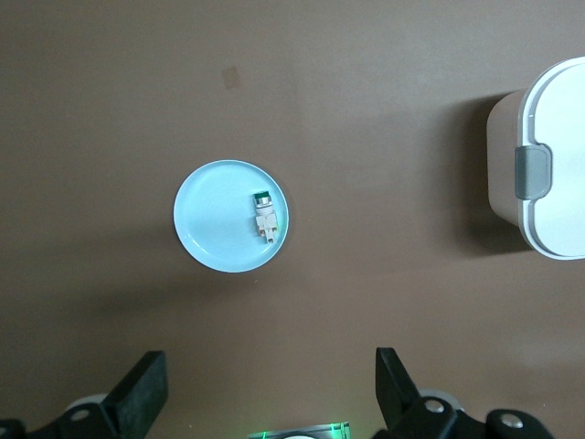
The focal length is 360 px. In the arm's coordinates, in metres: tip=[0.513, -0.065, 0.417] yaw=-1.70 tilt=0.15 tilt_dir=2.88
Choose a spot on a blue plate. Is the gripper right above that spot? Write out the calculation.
Blue plate: at (206, 230)
Going straight down, the gripper lands at: (294, 200)
Error right in the image: about -0.146 m
Error up in the image: about -0.045 m
Image right, in the arm's axes = (cos(yaw), sin(yaw)) = (cos(-1.70), sin(-1.70)) = (-0.129, -0.992)
Image up, in the arm's axes = (-sin(yaw), cos(yaw)) = (0.992, -0.129)
Move = error right * image right + error up * image up = -0.146 * (-0.129, -0.992) + (-0.045) * (0.992, -0.129) = (-0.026, 0.151) m
New position = tip + move = (0.513, -0.065) + (-0.026, 0.151) = (0.487, 0.086) m
Distance to move = sqrt((-0.026)^2 + 0.151^2) = 0.153 m
Lined up (within 0.02 m)? 0.153 >= 0.02, so no
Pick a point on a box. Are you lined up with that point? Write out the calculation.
Box: at (552, 175)
Going straight down, the gripper lands at: (294, 200)
Error right in the image: about 0.309 m
Error up in the image: about 0.050 m
Image right, in the arm's axes = (cos(yaw), sin(yaw)) = (cos(-1.70), sin(-1.70)) = (-0.129, -0.992)
Image up, in the arm's axes = (-sin(yaw), cos(yaw)) = (0.992, -0.129)
Move = error right * image right + error up * image up = 0.309 * (-0.129, -0.992) + 0.050 * (0.992, -0.129) = (0.010, -0.313) m
New position = tip + move = (0.513, -0.065) + (0.010, -0.313) = (0.523, -0.378) m
Distance to move = sqrt(0.010^2 + (-0.313)^2) = 0.313 m
Lined up (within 0.02 m)? 0.313 >= 0.02, so no
